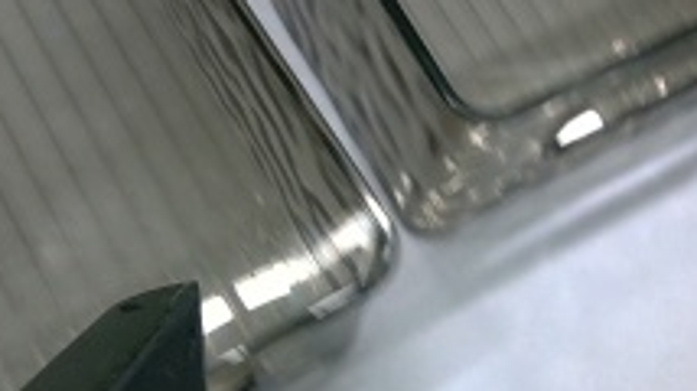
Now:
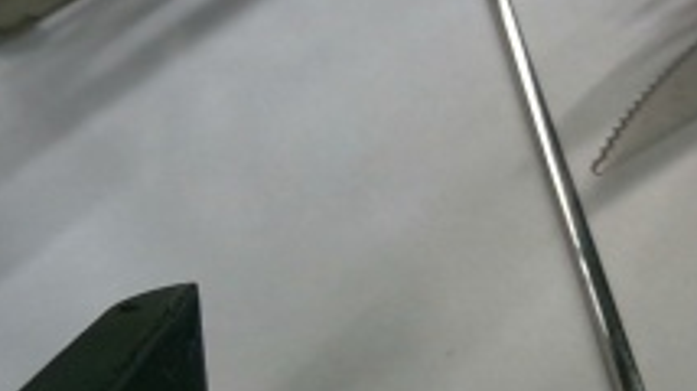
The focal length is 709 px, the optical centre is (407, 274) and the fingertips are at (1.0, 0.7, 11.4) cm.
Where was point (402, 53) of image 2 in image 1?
out of view
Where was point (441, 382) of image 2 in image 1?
out of view
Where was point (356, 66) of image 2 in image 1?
[666, 288]
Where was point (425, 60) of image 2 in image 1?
out of view
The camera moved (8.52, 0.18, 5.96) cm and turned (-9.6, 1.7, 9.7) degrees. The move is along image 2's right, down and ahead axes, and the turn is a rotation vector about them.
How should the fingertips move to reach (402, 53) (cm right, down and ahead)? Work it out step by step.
Match in image 1: out of view, so can't triangulate
Depth by eye ≈ 16.9 cm
Right of the camera = (x - centre x) * depth / focal length = (402 - 407) * 16.9 / 709 = -0.1 cm
Down from the camera = (y - centre y) * depth / focal length = (53 - 274) * 16.9 / 709 = -5.3 cm
Offset = (right, down, depth) - fingertips = (-0.1, -5.3, 16.9) - (1.0, 0.7, 11.4) = (-1.1, -6.0, 5.5) cm
Is that point where the fingertips would close? no
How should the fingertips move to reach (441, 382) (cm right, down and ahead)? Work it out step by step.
Match in image 1: out of view, so can't triangulate
Depth by eye ≈ 15.9 cm
Right of the camera = (x - centre x) * depth / focal length = (441 - 407) * 15.9 / 709 = 0.8 cm
Down from the camera = (y - centre y) * depth / focal length = (382 - 274) * 15.9 / 709 = 2.4 cm
Offset = (right, down, depth) - fingertips = (0.8, 2.4, 15.9) - (1.0, 0.7, 11.4) = (-0.2, 1.7, 4.5) cm
Is that point where the fingertips would close? no
